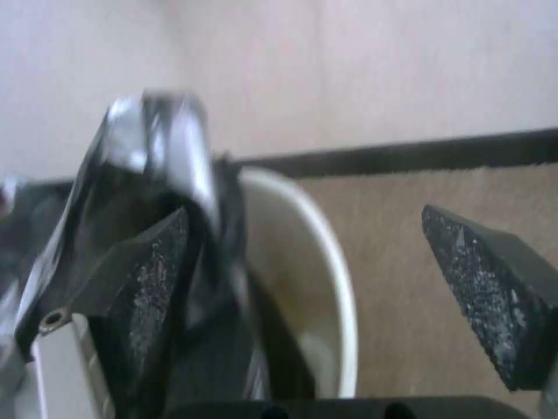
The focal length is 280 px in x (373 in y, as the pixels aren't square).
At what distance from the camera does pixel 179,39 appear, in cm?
49.1 cm
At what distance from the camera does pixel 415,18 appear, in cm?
40.6 cm
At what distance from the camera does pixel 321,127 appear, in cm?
56.7 cm
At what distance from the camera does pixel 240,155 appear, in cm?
65.3 cm
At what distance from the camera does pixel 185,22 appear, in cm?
46.8 cm
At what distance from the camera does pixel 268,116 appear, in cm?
57.4 cm
